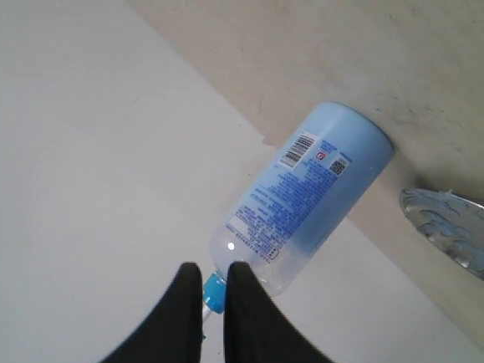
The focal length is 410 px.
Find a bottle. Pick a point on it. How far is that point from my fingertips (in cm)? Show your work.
Where the fingertips would meet: pixel (213, 293), depth ≈ 12.0 cm
Bottle: pixel (336, 154), depth ≈ 36.0 cm
Ahead = object depth - fingertip depth = 36.0 - 12.0 = 24.0 cm
Right of the fingertips ≈ 10.7 cm
Down from the fingertips ≈ -5.8 cm
Straight-line distance = √(ahead² + right² + down²) = √(24.0² + 10.7² + (-5.8)²) = 26.9 cm
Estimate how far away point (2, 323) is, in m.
0.593
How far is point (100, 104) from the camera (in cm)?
60.2
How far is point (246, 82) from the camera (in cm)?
52.2
